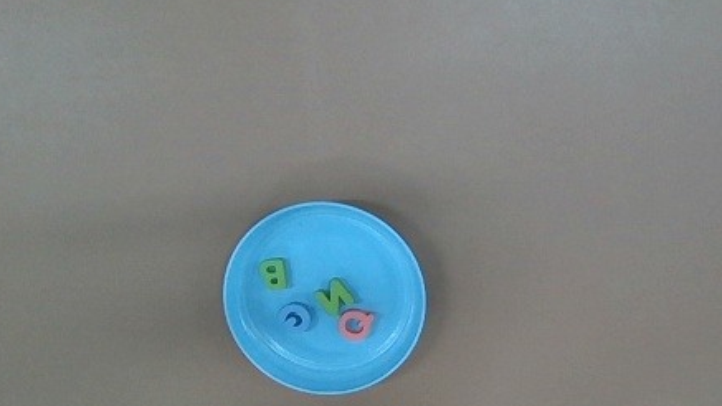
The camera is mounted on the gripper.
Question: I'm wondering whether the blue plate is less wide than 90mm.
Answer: No.

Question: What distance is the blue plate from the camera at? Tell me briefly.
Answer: Looks like 642mm.

